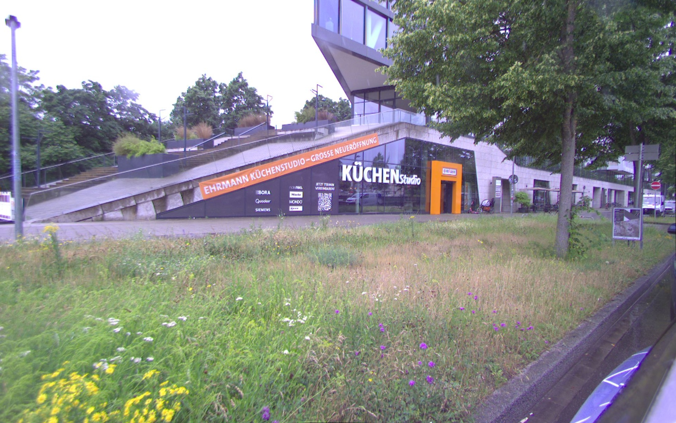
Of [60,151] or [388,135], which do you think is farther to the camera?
[60,151]

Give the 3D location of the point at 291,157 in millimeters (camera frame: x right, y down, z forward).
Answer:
(-2296, -2635, 19192)

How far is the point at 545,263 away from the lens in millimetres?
6305

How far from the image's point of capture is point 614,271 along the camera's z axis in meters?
6.40

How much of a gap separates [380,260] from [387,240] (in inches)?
109

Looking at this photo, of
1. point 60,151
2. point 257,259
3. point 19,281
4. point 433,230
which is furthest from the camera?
point 60,151

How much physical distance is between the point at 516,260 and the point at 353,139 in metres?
16.1

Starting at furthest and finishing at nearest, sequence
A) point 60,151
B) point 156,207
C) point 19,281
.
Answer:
point 60,151
point 156,207
point 19,281

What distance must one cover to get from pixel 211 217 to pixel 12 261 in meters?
11.6

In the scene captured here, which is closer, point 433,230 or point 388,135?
point 433,230

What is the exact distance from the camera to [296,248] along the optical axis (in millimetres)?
7678

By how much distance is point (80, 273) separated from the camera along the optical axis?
4.77 meters

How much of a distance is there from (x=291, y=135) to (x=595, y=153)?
16810 millimetres

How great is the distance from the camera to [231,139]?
26291 mm

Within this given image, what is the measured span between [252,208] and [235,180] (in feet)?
5.38

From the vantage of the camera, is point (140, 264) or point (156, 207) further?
point (156, 207)

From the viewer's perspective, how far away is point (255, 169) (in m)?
17.9

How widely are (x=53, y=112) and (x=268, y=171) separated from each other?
93.2 ft

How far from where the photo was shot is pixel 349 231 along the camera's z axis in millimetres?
10411

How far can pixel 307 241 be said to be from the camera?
8.24m

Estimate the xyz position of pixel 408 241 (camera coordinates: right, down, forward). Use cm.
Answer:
(196, 84, 908)

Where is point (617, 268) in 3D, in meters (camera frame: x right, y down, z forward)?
(5.37, 1.12, 6.61)

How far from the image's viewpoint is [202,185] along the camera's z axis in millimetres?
16361
